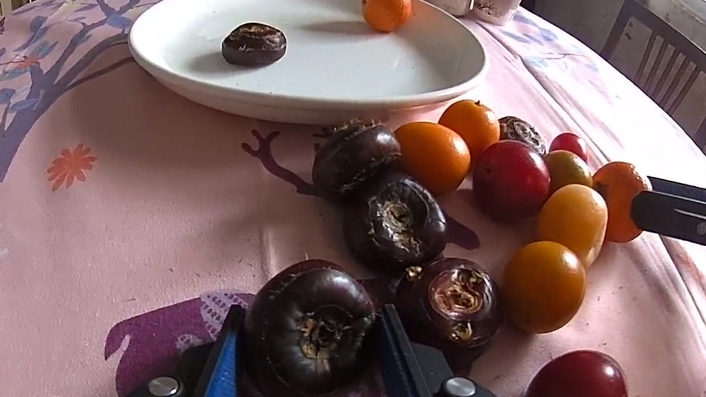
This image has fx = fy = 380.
<question>Would a robot be mistaken if it reported that the dark brown round fruit at (307, 324) appears left of the orange at (433, 152) in the camera image?</question>
<answer>no</answer>
<question>In a re-render with exponential distance fog, which would show weaker contrast, the orange at (433, 152) or the dark brown round fruit at (307, 324)?</question>
<answer>the orange</answer>
<question>If the dark brown round fruit at (307, 324) and the orange at (433, 152) traded places, would the dark brown round fruit at (307, 324) then be on the right or left of the orange at (433, 152) in the photo?</question>
<answer>right</answer>
<question>Would the small red fruit at (512, 180) need a longer hook than the dark brown round fruit at (307, 324) to pull it in to the camera?</question>
<answer>yes</answer>
